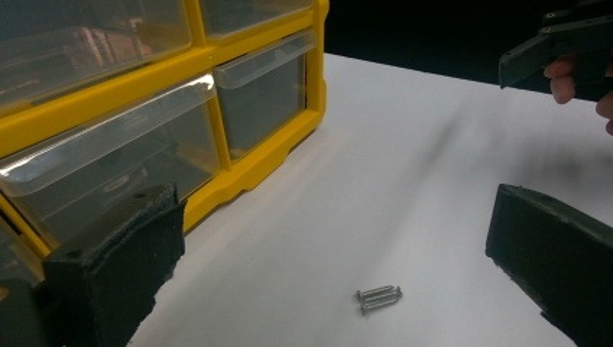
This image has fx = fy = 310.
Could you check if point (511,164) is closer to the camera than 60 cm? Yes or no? Yes
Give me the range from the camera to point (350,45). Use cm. 50.2 cm
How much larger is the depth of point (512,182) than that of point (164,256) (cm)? 19.1 cm
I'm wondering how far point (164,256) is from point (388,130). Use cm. 29.1 cm
